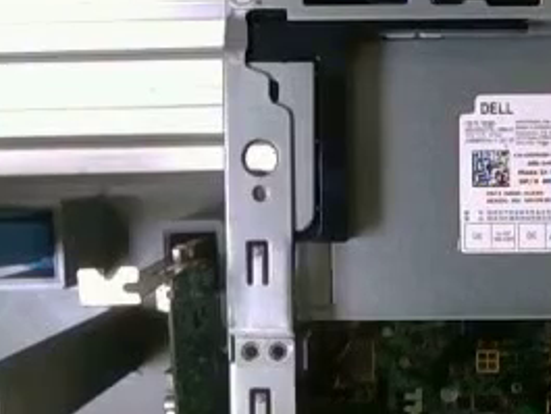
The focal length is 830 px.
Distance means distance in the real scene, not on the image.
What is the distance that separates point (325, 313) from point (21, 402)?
10.9 centimetres

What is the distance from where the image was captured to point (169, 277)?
30.8 cm

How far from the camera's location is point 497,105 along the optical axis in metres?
0.214

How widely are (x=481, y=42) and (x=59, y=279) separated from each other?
0.714 ft

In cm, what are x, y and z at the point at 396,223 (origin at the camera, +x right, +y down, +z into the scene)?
(3.3, 0.5, 22.0)

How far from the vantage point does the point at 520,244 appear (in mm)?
215

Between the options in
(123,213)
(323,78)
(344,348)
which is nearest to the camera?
(323,78)

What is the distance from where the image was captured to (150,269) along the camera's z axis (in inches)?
11.58

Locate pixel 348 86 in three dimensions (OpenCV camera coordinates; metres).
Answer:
(0.019, -0.031, 0.215)

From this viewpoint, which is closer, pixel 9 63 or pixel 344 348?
pixel 344 348

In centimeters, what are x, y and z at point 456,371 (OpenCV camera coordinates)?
(8.0, 7.3, 35.7)

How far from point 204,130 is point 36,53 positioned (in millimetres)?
86

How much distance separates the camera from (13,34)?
0.404 meters

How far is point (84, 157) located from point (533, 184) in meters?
0.244

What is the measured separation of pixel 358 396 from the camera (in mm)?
364

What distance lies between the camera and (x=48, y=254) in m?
0.362

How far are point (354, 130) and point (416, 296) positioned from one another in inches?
1.89

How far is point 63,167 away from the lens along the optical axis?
40.2cm

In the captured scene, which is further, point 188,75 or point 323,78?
point 188,75

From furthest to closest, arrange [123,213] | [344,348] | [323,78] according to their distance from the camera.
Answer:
[123,213]
[344,348]
[323,78]

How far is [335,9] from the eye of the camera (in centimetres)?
21.1

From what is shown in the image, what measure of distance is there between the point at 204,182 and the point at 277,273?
0.181 meters

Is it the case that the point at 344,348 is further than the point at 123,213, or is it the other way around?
the point at 123,213
